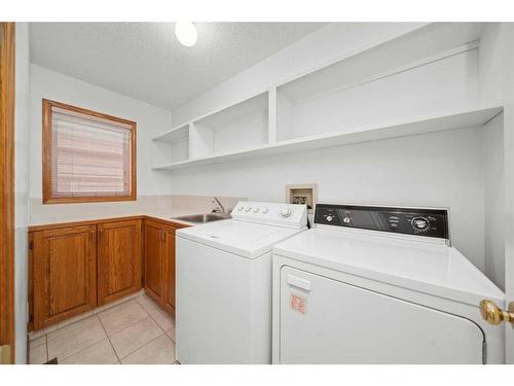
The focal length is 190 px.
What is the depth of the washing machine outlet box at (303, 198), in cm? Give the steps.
Edges: (286, 198), (317, 198)
Actual size ≈ 26.5 cm
Size in the image = 317 − 286 = 31 px
Depth = focal length × actual size / size in the image = 190 × 26.5 / 31 = 162.4 cm
